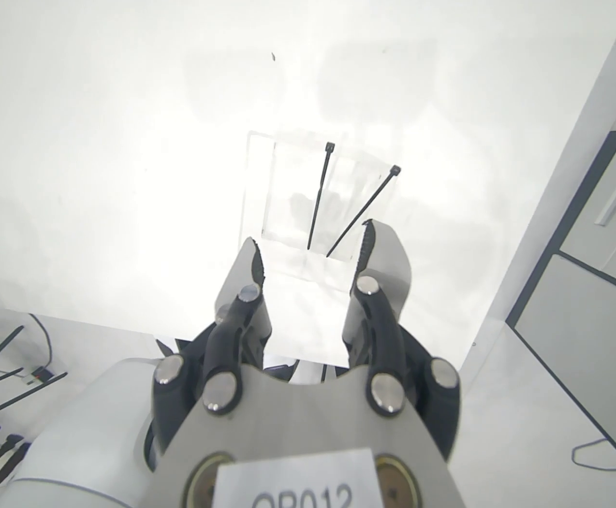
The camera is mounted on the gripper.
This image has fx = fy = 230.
Which is closer to the camera if you compare point (305, 247) and point (504, 481)? Return JSON. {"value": "point (305, 247)"}
Is it the case that point (77, 100) is closer to the camera than point (470, 58)? Return JSON. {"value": false}
Range to point (462, 245), in centimeters? Return JSON. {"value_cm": 18}
In terms of distance from the camera, does point (121, 38) exceed point (76, 232)? Return JSON. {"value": false}
Please determine how far apart point (121, 38) and point (305, 247) are. Report lengths in centimeters. Return JSON. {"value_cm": 20}
